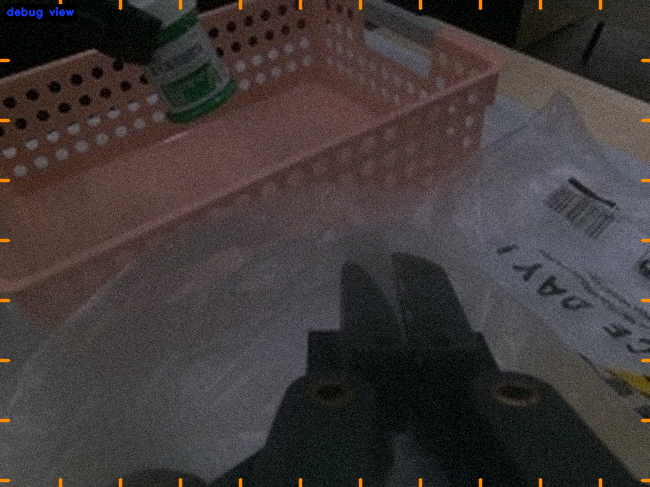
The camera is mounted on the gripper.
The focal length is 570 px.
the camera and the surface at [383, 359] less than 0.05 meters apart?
No.
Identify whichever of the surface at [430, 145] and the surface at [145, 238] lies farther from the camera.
the surface at [430, 145]
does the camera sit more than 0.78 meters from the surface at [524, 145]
No.
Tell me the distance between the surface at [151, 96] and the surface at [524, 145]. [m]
About 0.277 meters, straight-line.
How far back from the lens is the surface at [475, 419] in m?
0.065 meters, roughly.
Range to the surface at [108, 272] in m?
About 0.250 meters from the camera.
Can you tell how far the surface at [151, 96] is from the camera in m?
0.440 meters or so.
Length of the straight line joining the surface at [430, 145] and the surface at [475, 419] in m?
About 0.278 meters apart.
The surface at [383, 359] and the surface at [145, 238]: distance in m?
I'd say 0.190 meters.
